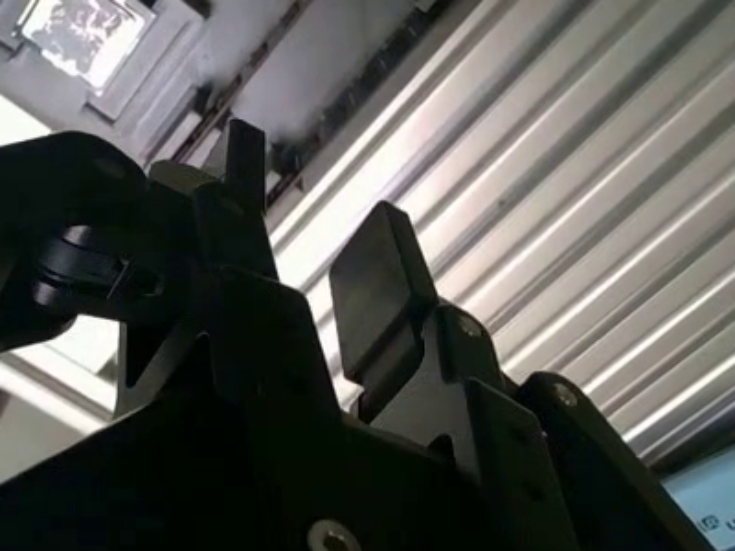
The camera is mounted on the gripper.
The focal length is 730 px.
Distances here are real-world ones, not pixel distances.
| line length point (500, 445) to point (441, 430) | 0.4 inches. |
| line length point (133, 496) to point (627, 144) | 10.7 inches. |
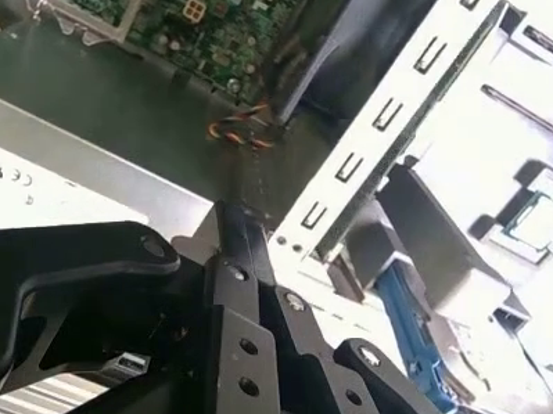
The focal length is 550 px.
| line length point (477, 96) to point (288, 11) | 5.2 inches. |
| line length point (347, 396) to point (487, 342) | 11.7 inches. |
